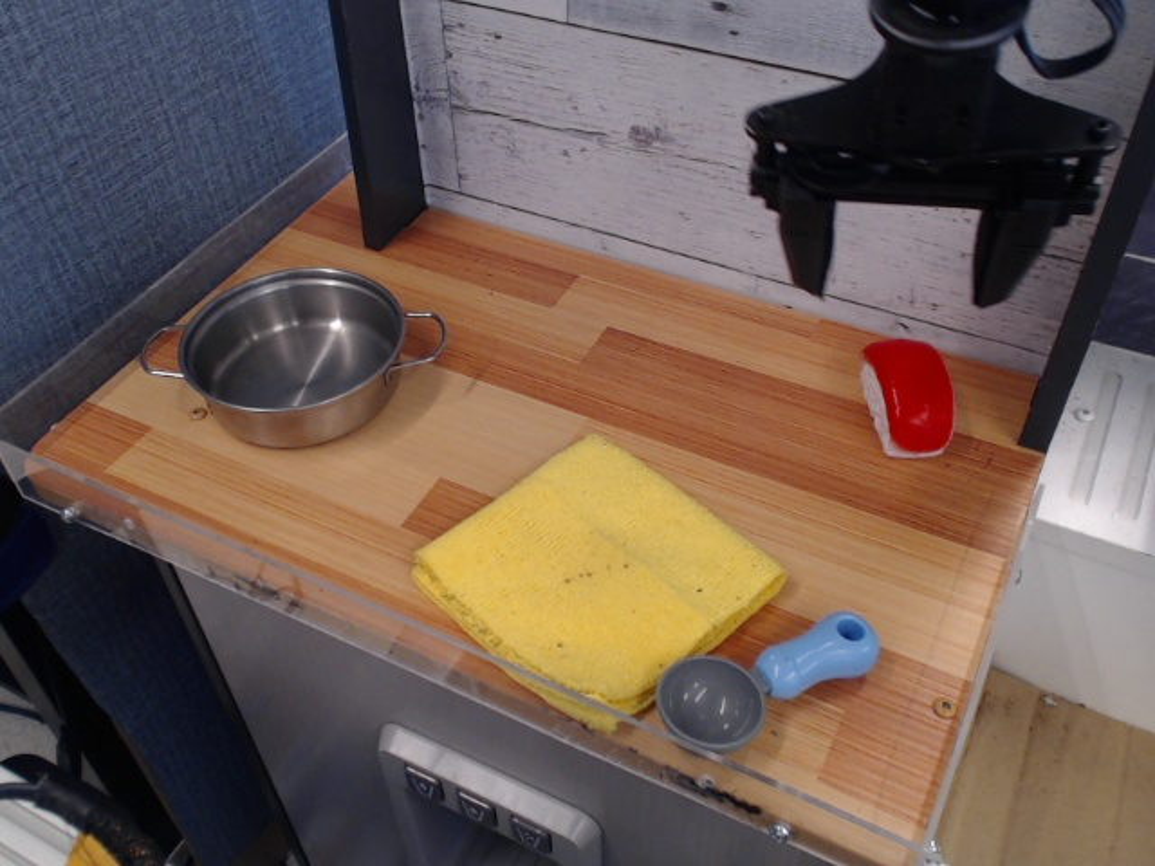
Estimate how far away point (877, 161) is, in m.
0.33
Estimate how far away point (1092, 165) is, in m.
0.31
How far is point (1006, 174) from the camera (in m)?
0.33
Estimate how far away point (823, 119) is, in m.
0.32
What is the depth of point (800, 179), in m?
0.33
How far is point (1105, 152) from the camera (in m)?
0.30
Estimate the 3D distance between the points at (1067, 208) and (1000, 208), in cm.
2.0
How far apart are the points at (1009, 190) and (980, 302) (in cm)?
4.4
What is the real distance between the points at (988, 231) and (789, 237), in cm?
6.6
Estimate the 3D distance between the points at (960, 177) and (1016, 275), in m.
0.04
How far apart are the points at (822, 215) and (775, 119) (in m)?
0.03
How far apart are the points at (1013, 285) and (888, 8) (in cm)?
10.9
